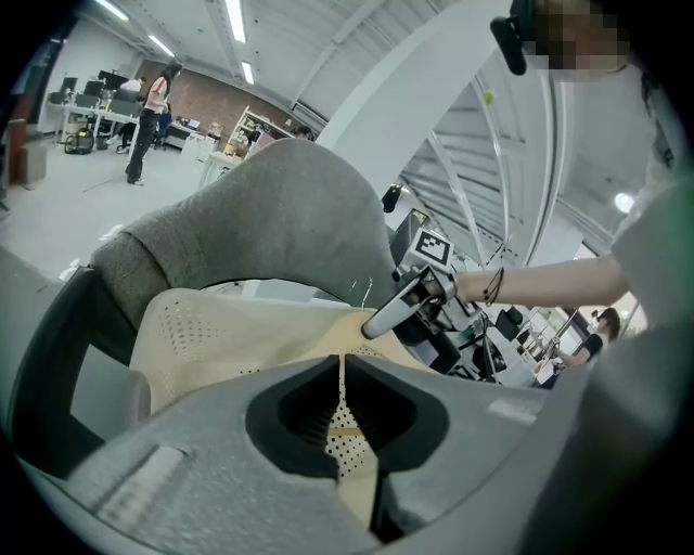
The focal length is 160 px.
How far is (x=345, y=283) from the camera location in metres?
0.379

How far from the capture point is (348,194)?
30.4cm

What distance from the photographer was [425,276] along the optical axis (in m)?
0.224

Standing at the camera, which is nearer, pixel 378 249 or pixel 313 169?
pixel 313 169

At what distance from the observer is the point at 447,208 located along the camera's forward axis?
104.8cm

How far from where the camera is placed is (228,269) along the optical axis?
0.715ft

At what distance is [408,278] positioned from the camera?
250mm

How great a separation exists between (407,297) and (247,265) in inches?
9.84

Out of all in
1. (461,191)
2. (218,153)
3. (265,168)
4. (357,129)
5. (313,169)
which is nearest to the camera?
(265,168)

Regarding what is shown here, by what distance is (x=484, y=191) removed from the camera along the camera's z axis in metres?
1.084

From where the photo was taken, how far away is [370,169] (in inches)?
15.70

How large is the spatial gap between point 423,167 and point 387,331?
952 millimetres

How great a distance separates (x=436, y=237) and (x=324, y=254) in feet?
0.705

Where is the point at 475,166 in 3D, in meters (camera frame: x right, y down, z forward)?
(0.996, -0.836, 0.909)

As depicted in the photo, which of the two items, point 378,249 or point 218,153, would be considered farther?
point 218,153

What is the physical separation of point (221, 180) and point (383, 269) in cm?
32.9

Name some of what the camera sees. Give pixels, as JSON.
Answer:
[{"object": "basket", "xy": [207, 331]}]

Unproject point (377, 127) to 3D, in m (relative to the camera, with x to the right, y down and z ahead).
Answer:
(0.084, -0.378, 0.327)
